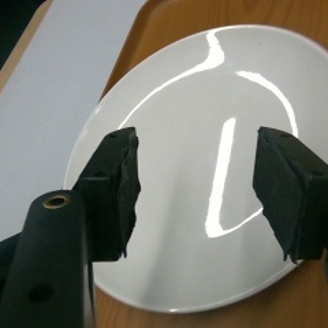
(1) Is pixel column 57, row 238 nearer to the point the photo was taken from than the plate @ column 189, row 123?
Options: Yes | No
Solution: Yes
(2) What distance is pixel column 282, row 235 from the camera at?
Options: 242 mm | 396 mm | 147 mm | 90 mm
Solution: 90 mm
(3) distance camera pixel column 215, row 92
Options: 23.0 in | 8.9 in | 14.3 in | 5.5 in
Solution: 8.9 in
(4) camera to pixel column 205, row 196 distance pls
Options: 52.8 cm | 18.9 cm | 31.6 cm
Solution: 18.9 cm
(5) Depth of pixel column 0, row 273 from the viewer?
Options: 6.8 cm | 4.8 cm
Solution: 6.8 cm
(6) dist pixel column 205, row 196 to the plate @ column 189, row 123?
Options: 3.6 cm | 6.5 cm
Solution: 6.5 cm
